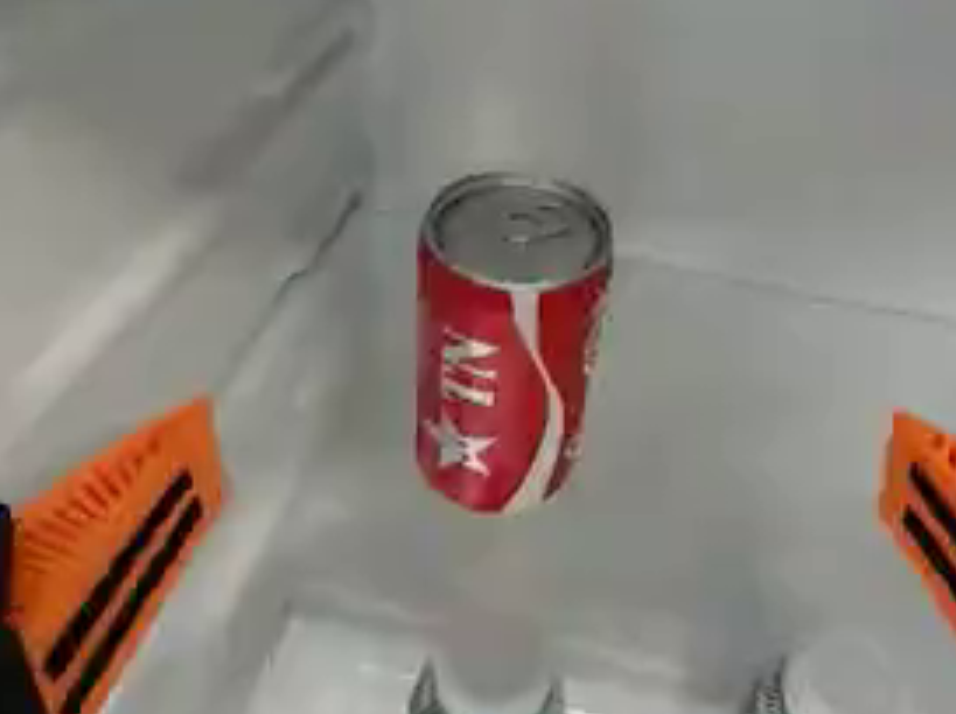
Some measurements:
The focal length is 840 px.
In real life, the red can at column 513, row 351 is about 10.8 cm long.
The width of the red can at column 513, row 351 is 5.4 cm.
The distance between the camera and the shelf at column 775, row 474 comes out to 46.5 cm.
The segment joining the shelf at column 775, row 474 and the red can at column 513, row 351 has a length of 27.8 cm.
